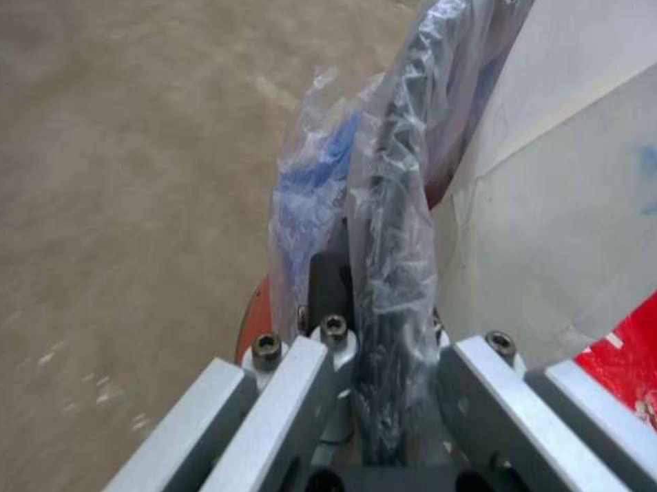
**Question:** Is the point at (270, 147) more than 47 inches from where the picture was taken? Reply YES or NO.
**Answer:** NO

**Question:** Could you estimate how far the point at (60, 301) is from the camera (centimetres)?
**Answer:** The point at (60, 301) sits about 45.3 centimetres away.

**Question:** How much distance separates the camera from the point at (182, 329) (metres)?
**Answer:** It's roughly 0.484 metres from the lens.

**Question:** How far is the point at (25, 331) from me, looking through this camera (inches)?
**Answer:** Around 16.7 inches.

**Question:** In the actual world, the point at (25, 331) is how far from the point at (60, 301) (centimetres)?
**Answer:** About 4.5 centimetres apart.

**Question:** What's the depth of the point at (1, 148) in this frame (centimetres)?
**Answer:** Maybe 52.9 centimetres.

